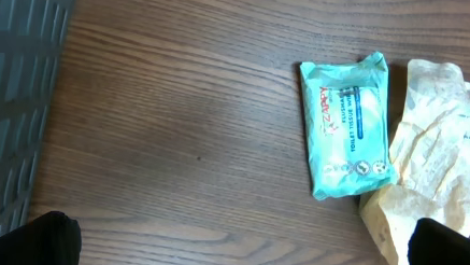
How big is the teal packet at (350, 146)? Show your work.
Real span: about 11.9 cm
Endpoints: (343, 65), (355, 194)
Apparent span = sqrt((355 - 343)^2 + (194 - 65)^2) = 130 px
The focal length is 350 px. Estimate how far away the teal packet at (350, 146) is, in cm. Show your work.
Distance = focal length * real span / apparent span = 350 * 11.9 / 130 = 32.0 cm
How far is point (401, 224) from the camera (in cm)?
29.8
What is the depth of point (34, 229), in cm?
8.1
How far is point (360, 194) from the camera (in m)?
0.341
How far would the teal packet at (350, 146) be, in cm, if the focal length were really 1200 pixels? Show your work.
Distance = focal length * real span / apparent span = 1200 * 11.9 / 130 = 109.8 cm
